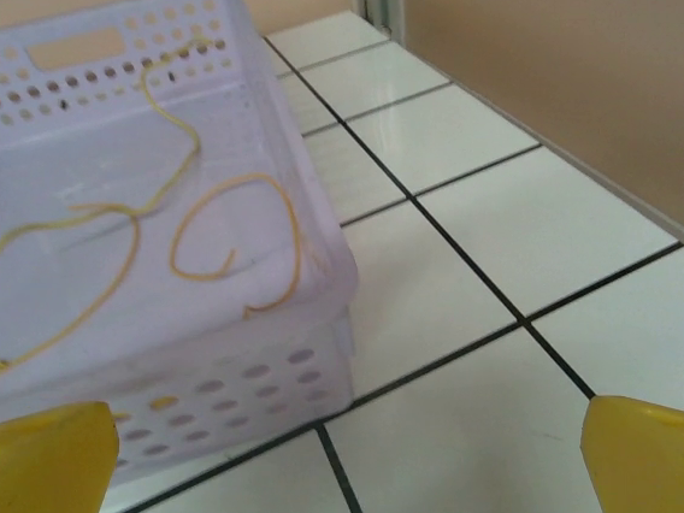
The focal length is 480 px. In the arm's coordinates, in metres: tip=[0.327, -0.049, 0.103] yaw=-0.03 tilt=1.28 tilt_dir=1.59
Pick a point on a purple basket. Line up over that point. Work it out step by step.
Purple basket: at (230, 377)
Going straight down, the gripper lands: below the picture
Error right in the picture ≈ -0.042 m
Error up in the picture ≈ 0.037 m
Picture right, in the arm's axes = (cos(yaw), sin(yaw)) = (cos(-0.03), sin(-0.03)) = (1.000, -0.030)
Picture up, in the arm's axes = (-sin(yaw), cos(yaw)) = (0.030, 1.000)
Move = error right · picture right + error up · picture up = -0.042 · (1.000, -0.030) + 0.037 · (0.030, 1.000) = (-0.041, 0.038) m
New position = tip + move = (0.327, -0.049) + (-0.041, 0.038) = (0.286, -0.011) m
Distance to move = √((-0.041)² + 0.038²) = 0.056 m
Lined up to begin with (within 0.02 m)? 0.056 ≥ 0.02, so no
